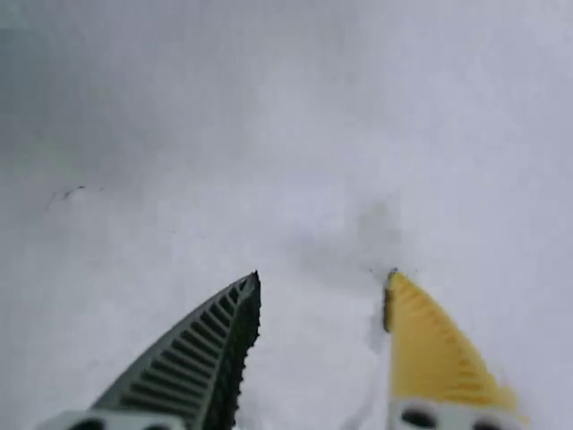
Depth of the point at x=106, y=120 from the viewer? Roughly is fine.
6 in
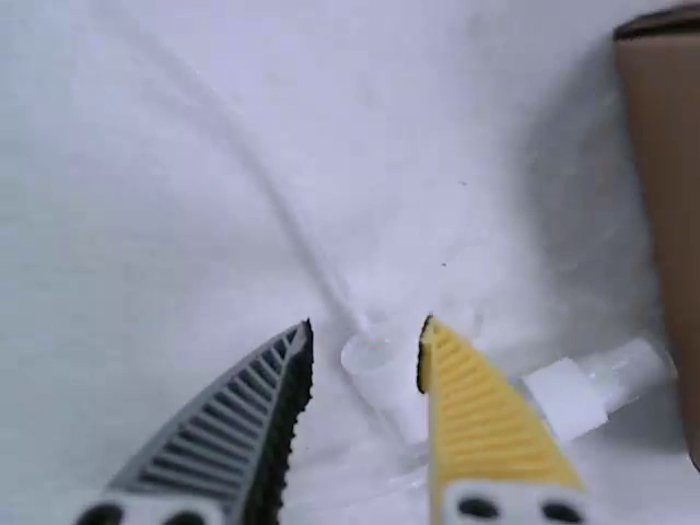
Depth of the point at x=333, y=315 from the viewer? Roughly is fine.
6 in
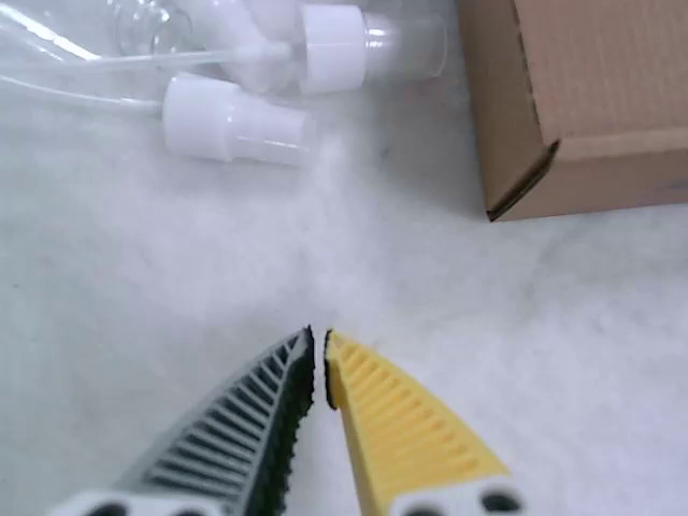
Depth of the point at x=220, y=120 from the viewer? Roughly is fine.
6 in
